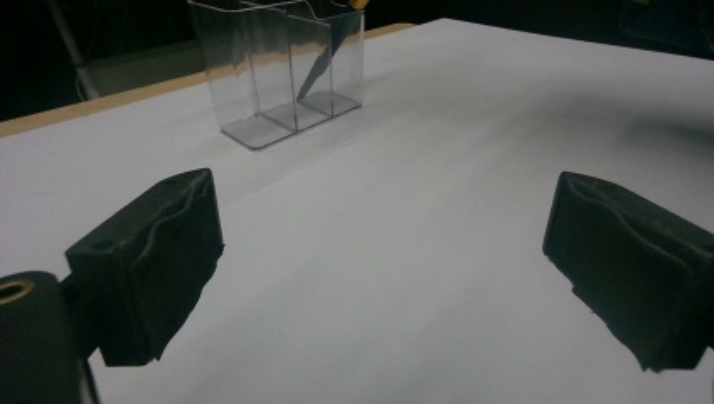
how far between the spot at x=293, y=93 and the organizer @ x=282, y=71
Approximately 18mm
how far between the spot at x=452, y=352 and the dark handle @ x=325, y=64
Approximately 241mm
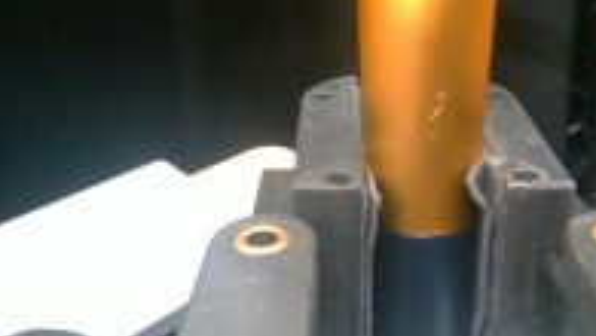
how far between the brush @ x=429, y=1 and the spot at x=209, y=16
Approximately 1228mm
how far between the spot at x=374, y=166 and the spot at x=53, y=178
Approximately 1147mm
